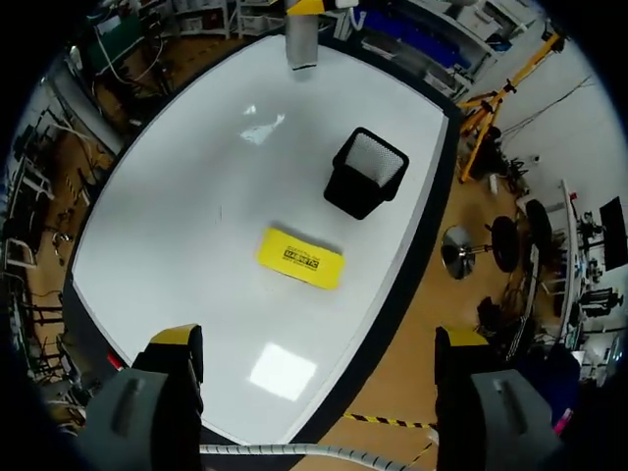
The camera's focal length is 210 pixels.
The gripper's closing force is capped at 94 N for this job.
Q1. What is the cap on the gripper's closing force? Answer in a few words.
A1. 94 N

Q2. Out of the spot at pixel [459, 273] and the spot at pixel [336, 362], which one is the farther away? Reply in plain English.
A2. Checking the spot at pixel [459, 273] against the spot at pixel [336, 362], the farther from the camera turns out to be the spot at pixel [459, 273].

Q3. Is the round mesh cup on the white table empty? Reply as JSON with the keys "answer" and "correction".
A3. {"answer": "It looks empty", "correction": "The mesh cup has a square opening, not a round one"}

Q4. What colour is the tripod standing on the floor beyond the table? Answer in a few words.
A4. Yellow-orange

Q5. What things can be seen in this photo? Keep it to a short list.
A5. White table, mesh cup, block-shaped eraser, gripper fingers, stool, tripod, shelves

